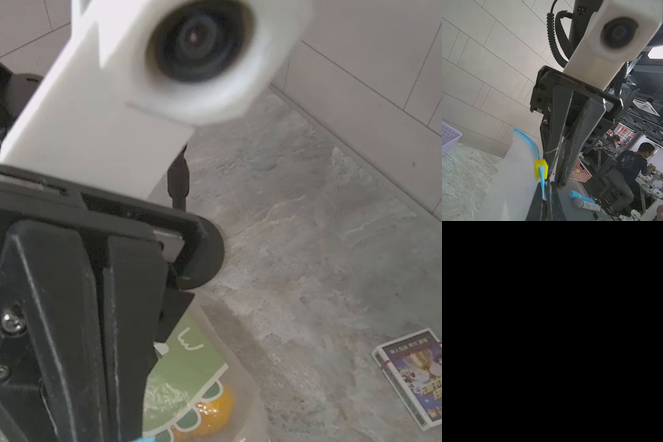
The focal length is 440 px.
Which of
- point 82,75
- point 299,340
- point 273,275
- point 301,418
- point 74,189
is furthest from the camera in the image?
point 273,275

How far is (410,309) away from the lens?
1.943ft

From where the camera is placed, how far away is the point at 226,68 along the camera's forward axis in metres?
0.10

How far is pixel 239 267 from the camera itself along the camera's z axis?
622 millimetres

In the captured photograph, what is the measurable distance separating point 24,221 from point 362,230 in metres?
0.60

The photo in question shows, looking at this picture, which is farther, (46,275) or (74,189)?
(74,189)

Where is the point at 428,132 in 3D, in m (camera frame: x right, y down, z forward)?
(0.235, -0.091, 0.661)

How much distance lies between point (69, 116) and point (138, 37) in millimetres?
41

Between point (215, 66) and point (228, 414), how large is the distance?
418mm

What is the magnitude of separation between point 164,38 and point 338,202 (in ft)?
2.05

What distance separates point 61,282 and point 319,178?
64.1 cm

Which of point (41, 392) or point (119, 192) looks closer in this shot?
point (41, 392)

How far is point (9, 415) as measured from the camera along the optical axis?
0.11m

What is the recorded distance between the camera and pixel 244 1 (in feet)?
0.29

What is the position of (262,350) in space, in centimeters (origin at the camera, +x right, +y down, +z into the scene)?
(4.7, 14.7, 54.7)

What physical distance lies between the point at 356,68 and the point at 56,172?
0.64 metres

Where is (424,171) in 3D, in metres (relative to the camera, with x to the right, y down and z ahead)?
(0.244, -0.049, 0.682)

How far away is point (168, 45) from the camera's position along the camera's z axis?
9.4 centimetres

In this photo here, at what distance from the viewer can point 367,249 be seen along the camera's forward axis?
64.6cm

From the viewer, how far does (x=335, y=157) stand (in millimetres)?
753

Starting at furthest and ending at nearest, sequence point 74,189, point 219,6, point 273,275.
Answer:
point 273,275 → point 74,189 → point 219,6

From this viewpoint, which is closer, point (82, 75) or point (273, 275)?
point (82, 75)

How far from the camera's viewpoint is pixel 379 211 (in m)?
0.69
